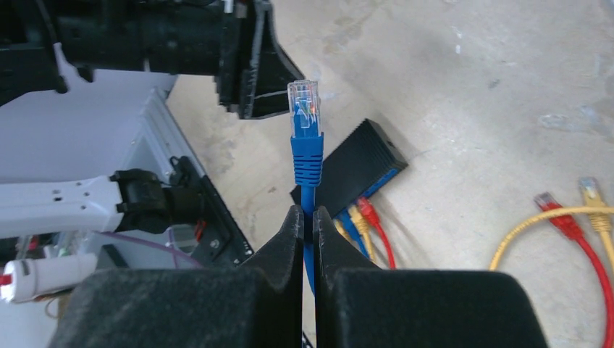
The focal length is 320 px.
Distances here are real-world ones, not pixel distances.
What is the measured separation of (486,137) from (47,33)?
360 millimetres

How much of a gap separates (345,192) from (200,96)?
0.373 metres

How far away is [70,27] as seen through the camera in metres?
0.210

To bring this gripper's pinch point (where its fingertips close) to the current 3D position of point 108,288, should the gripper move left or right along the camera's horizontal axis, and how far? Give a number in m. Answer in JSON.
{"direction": "left", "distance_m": 0.019}

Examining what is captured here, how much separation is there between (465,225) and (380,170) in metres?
0.099

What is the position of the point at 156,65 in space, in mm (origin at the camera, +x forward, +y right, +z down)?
(244, -123, -88)

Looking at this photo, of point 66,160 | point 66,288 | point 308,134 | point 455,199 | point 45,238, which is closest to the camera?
point 308,134

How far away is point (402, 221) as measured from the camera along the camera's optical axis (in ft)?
1.146

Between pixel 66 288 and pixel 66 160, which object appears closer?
pixel 66 160

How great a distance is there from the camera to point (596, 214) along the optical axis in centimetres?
24.9

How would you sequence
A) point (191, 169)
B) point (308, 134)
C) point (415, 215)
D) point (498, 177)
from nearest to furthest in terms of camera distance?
point (308, 134) < point (498, 177) < point (415, 215) < point (191, 169)

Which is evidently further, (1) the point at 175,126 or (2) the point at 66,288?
(2) the point at 66,288

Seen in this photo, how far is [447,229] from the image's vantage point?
0.321 metres

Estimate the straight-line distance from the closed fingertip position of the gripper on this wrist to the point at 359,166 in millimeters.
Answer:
212

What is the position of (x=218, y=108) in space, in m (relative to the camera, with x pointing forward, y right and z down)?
(0.550, -0.166, -0.122)

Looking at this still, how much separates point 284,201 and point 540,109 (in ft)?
1.036

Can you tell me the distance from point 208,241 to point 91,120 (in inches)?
14.82

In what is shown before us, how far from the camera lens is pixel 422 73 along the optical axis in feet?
1.124

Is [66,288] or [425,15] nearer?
[425,15]

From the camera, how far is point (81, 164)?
699 mm

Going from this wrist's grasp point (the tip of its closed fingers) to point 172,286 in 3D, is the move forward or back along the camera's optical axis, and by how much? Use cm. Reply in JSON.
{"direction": "back", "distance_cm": 11.6}

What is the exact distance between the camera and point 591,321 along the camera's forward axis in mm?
254

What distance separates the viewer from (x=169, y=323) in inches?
1.18

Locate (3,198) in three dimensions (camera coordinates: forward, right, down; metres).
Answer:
(0.341, -0.339, 0.022)

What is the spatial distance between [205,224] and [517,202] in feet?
1.493

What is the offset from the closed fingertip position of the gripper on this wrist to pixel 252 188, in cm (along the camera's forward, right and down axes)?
(34.3, -9.3, -1.0)

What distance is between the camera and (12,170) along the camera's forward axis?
618 mm
